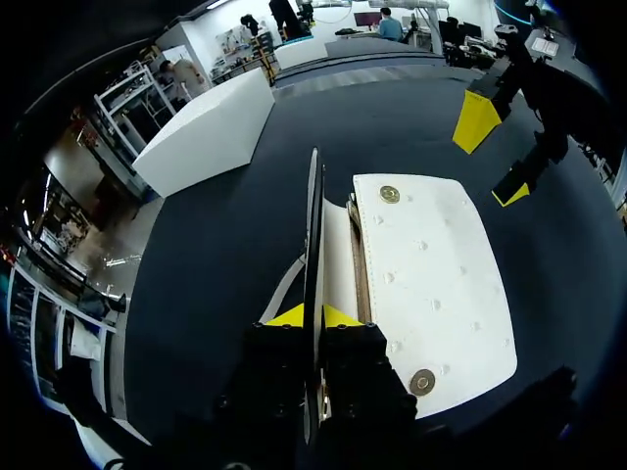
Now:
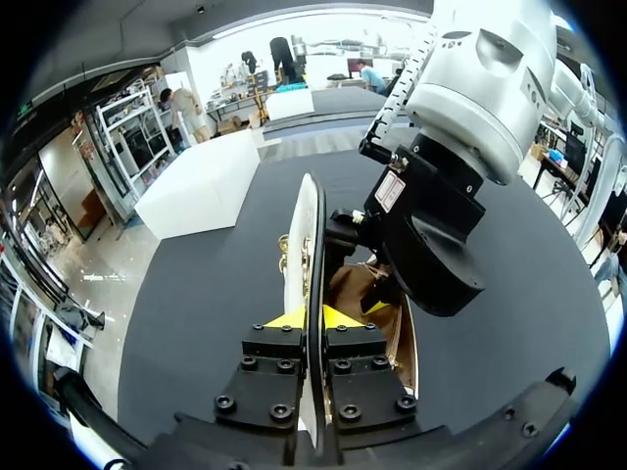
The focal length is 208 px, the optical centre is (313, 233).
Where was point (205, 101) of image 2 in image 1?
[209, 69]
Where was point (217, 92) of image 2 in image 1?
[221, 59]
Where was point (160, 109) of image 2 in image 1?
[162, 84]
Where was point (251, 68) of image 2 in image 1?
[253, 30]
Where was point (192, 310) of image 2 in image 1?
[199, 272]
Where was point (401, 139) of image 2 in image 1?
[430, 74]
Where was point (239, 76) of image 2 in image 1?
[241, 41]
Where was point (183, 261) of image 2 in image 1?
[190, 214]
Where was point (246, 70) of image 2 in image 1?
[248, 34]
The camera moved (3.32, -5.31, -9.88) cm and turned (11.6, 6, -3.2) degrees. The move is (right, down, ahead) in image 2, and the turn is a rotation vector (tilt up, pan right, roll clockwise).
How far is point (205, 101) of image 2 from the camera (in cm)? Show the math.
In image 1: (209, 69)
Lens distortion: too large to triangulate
Depth ~ 397.0 cm
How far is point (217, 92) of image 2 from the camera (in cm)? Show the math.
In image 1: (221, 59)
Lens distortion: too large to triangulate
Depth ~ 415.0 cm
